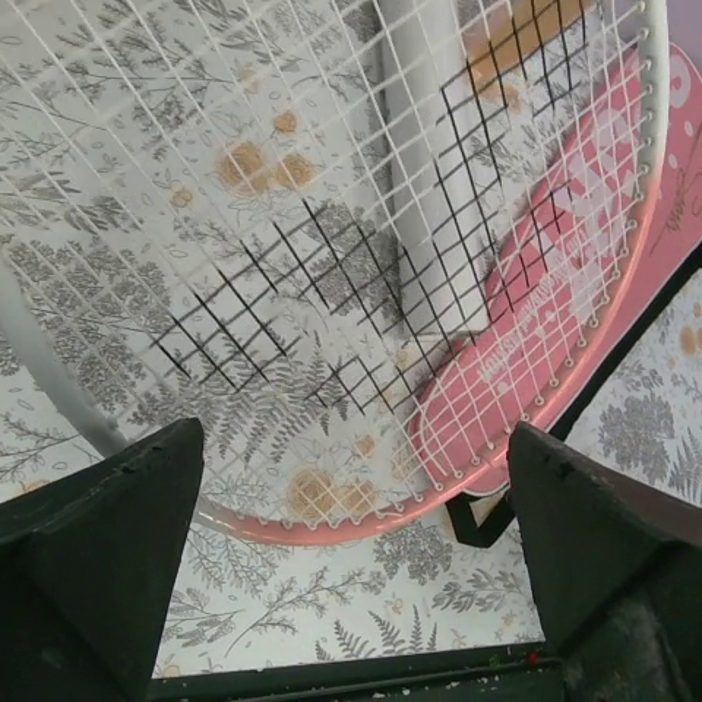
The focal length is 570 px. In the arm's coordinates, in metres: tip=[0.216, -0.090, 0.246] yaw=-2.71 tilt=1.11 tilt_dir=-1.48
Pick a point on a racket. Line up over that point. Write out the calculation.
Racket: at (284, 182)
Where the gripper would land: (136, 429)
Offset right in the picture ~ 0.093 m
Offset up in the picture ~ 0.183 m
Picture right, in the arm's axes = (cos(yaw), sin(yaw)) = (cos(-2.71), sin(-2.71)) = (-0.908, -0.418)
Picture up, in the arm's axes = (-sin(yaw), cos(yaw)) = (0.418, -0.908)
Move = offset right * picture right + offset up * picture up = 0.093 * (-0.908, -0.418) + 0.183 * (0.418, -0.908) = (-0.008, -0.205) m
New position = tip + move = (0.216, -0.090) + (-0.008, -0.205) = (0.208, -0.295) m
Distance to move = sqrt((-0.008)**2 + (-0.205)**2) = 0.205 m
Lined up to begin with (within 0.02 m)? 0.205 >= 0.02, so no
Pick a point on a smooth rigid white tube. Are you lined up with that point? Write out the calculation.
Smooth rigid white tube: at (439, 223)
Where the gripper would land: (136, 429)
Offset right in the picture ~ 0.205 m
Offset up in the picture ~ 0.162 m
Picture right, in the arm's axes = (cos(yaw), sin(yaw)) = (cos(-2.71), sin(-2.71)) = (-0.908, -0.418)
Picture up, in the arm's axes = (-sin(yaw), cos(yaw)) = (0.418, -0.908)
Move = offset right * picture right + offset up * picture up = 0.205 * (-0.908, -0.418) + 0.162 * (0.418, -0.908) = (-0.118, -0.233) m
New position = tip + move = (0.216, -0.090) + (-0.118, -0.233) = (0.098, -0.323) m
Distance to move = sqrt((-0.118)**2 + (-0.233)**2) = 0.261 m
Lined up (within 0.02 m)? 0.261 >= 0.02, so no
